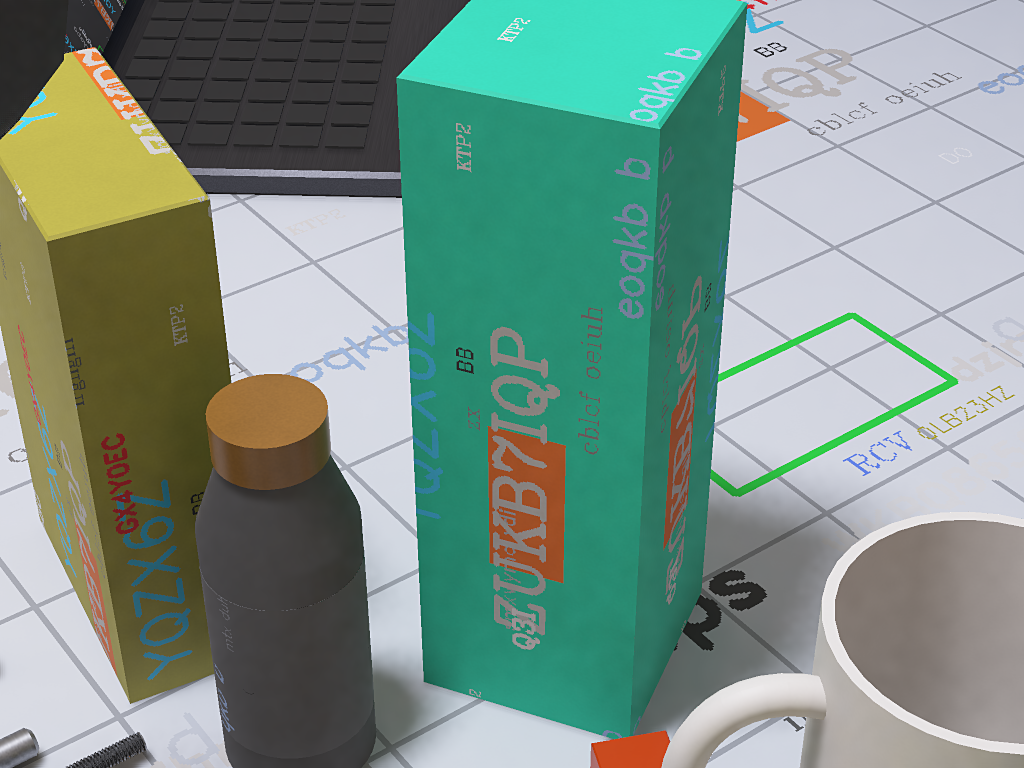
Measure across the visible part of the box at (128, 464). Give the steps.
True size: about 18.5 cm
Endpoints: (80, 50), (155, 694)
Size in the image = sqrt((155 - 80)^2 + (694 - 50)^2) = 648 px
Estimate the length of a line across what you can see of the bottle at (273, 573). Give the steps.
True size: about 4.2 cm
Endpoints: (201, 579), (364, 566)
Size in the image = sqrt((364 - 201)^2 + (579 - 566)^2) = 164 px
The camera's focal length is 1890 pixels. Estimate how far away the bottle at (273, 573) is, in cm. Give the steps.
Depth = focal length * true size / size in the image = 1890 * 4.2 / 164 = 48.4 cm
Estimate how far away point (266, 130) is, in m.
0.786
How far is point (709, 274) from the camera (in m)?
0.491
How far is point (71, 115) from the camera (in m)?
0.497
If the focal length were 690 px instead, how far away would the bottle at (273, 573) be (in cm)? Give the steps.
Depth = focal length * true size / size in the image = 690 * 4.2 / 164 = 17.7 cm
